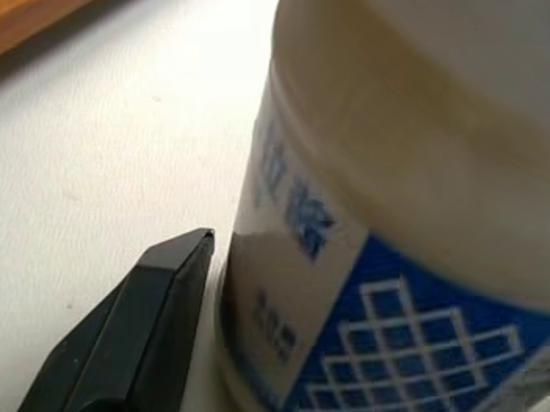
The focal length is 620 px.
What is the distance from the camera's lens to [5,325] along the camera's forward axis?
106 millimetres

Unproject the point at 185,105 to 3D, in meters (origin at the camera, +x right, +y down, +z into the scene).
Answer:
(-0.021, -0.024, 0.152)

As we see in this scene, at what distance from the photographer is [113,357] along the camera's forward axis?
70 mm

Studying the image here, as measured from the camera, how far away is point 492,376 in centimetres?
6.3

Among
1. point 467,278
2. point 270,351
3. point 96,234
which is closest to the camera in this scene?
point 467,278

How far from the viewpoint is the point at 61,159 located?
0.439ft

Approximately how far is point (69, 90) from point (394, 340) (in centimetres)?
11.2

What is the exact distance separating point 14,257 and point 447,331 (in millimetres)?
84

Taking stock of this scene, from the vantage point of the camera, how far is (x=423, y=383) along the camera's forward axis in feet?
0.215

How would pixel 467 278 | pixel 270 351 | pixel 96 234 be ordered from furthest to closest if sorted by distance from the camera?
pixel 96 234 → pixel 270 351 → pixel 467 278

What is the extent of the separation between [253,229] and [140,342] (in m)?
0.018

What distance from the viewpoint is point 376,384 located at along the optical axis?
6.8 centimetres

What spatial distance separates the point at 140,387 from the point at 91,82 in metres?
0.102

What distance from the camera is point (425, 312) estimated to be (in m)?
0.059

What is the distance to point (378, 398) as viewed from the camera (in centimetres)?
6.9

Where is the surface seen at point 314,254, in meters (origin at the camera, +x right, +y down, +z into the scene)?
(0.004, 0.005, 0.063)

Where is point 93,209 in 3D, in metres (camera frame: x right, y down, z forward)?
(-0.035, 0.001, 0.126)

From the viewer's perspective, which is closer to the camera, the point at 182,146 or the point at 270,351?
the point at 270,351

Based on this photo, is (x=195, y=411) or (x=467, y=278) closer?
(x=467, y=278)

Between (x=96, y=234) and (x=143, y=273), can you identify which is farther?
(x=96, y=234)

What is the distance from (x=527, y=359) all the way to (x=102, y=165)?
9.9cm

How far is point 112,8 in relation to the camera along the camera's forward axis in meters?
0.176
